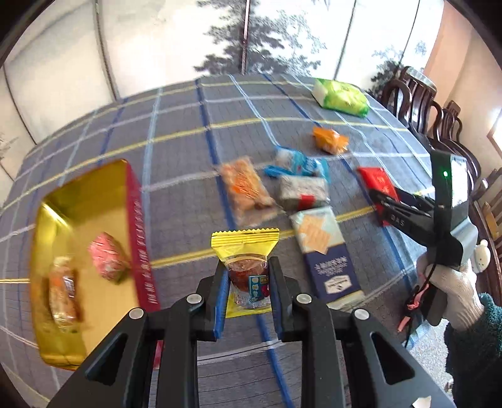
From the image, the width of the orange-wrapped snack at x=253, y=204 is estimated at 1.7 in.
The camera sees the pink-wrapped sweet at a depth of 6.3 in.
